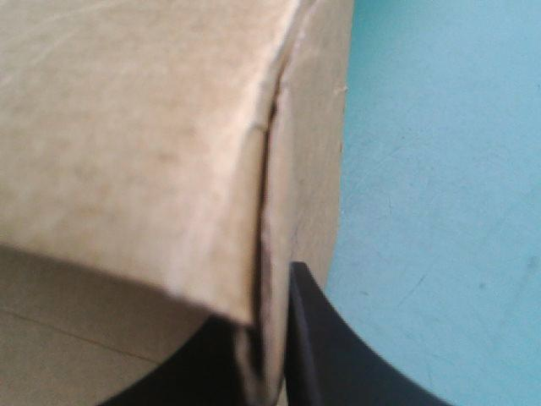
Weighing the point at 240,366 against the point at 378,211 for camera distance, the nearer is the point at 240,366.
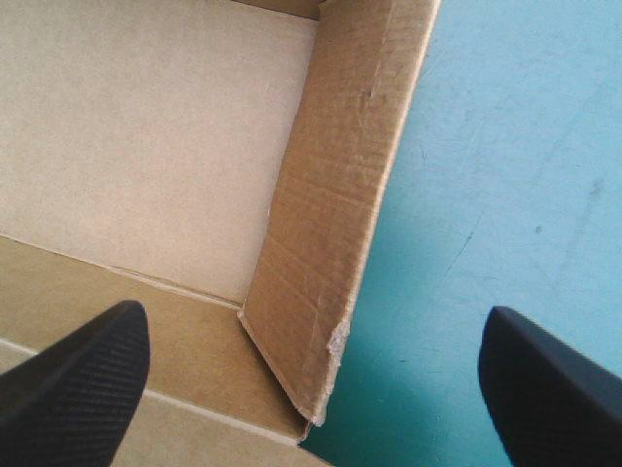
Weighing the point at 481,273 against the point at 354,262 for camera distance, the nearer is the point at 354,262.
